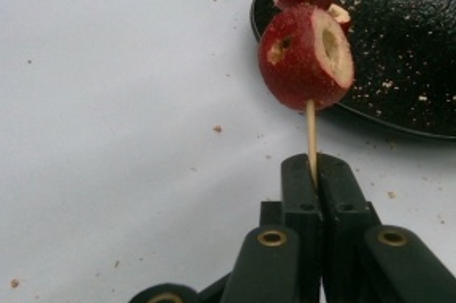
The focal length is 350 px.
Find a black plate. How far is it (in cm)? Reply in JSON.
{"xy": [455, 83], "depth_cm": 22.7}
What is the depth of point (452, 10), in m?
0.284
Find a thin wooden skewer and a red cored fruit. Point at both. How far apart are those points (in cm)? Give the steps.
Thin wooden skewer: at (310, 103), depth ≈ 9.5 cm
Red cored fruit: at (305, 62), depth ≈ 8.6 cm
Difference across the image ≈ 0.9 cm
Depth difference = 9.5 − 8.6 = 0.9 cm
Total distance = √(difference across the image² + depth difference²) = √(0.9² + 0.9²) = 1.3 cm
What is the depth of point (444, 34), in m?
0.268
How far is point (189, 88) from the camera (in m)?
0.205
